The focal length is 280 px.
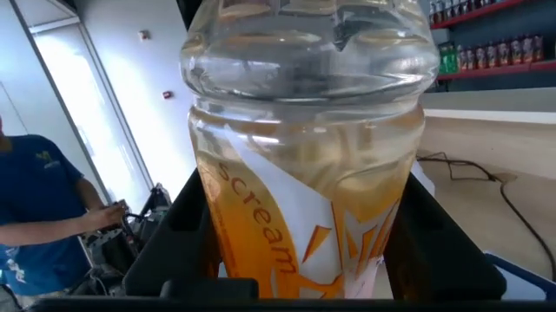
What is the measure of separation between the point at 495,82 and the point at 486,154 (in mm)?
1628

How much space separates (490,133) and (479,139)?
0.125ft

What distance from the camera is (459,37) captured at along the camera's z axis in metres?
2.02

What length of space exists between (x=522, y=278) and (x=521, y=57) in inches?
71.75

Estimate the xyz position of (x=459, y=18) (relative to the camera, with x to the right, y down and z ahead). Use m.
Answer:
(1.165, -0.904, 1.817)

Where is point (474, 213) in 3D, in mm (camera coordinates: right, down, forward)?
(345, 97, 498)

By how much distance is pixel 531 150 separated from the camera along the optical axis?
0.53 metres

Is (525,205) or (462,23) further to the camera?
(462,23)

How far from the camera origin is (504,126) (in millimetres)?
569

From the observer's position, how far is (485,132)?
24.27 inches

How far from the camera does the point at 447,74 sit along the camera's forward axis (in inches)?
75.69

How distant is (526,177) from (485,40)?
5.885ft

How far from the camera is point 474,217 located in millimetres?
488

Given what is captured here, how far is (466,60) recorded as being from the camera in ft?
5.91

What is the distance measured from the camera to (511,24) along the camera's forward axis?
169.8 centimetres

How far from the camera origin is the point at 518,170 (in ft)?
1.88

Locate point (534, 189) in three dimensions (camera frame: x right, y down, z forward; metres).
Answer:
(0.455, 0.055, 0.504)

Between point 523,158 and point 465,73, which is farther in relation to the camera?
point 465,73

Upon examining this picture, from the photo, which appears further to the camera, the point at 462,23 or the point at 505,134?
the point at 462,23

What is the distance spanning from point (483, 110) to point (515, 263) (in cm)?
26.7

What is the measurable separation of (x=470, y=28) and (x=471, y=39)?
0.08m
